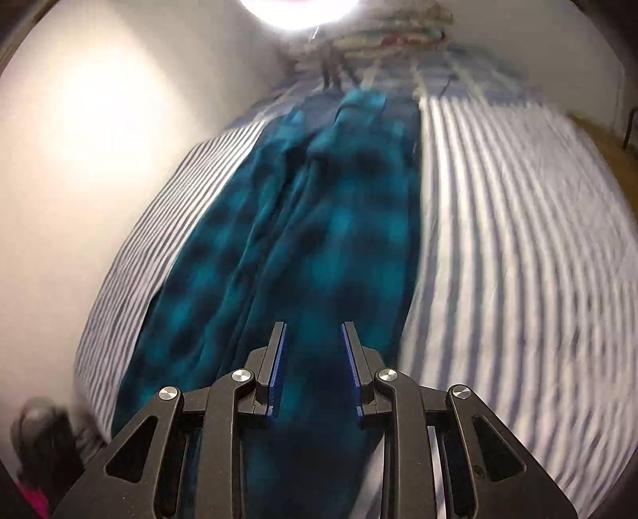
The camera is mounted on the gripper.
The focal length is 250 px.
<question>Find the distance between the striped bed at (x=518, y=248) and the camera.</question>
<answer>17.7 centimeters.</answer>
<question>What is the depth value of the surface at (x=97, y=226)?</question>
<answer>43.8 centimeters.</answer>
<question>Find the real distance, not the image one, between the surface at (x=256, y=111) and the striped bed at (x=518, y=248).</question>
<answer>79.8 centimeters.</answer>
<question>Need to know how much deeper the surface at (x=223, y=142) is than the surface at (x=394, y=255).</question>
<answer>38.1 centimeters.</answer>
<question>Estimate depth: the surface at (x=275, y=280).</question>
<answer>20.7 centimeters.</answer>
